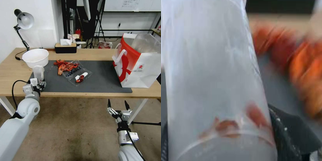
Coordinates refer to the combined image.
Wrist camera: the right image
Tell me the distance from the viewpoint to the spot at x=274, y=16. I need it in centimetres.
It's about 55.4 cm away.
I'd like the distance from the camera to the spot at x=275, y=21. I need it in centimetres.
Looks like 52.3 cm.
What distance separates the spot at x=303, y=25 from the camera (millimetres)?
It's 516 mm away.
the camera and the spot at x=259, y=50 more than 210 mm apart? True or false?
True
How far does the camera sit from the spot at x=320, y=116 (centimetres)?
Depth: 23.8 cm.
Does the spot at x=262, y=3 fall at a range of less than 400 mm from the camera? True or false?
False
